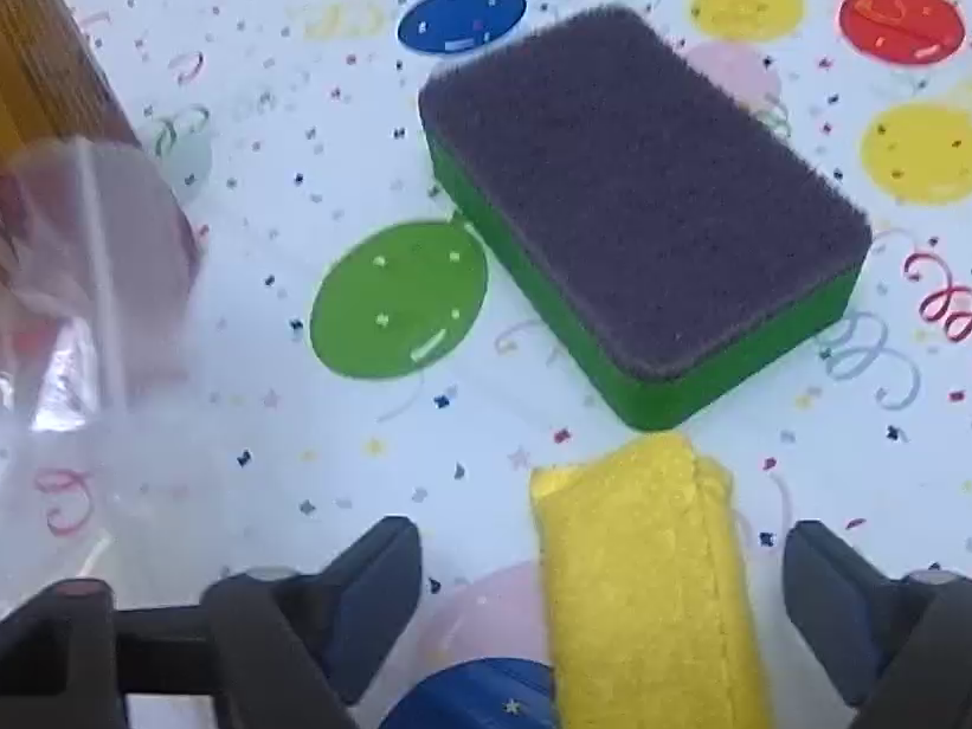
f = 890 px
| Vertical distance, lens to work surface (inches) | 7.1 |
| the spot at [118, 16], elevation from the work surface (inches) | 0.0 |
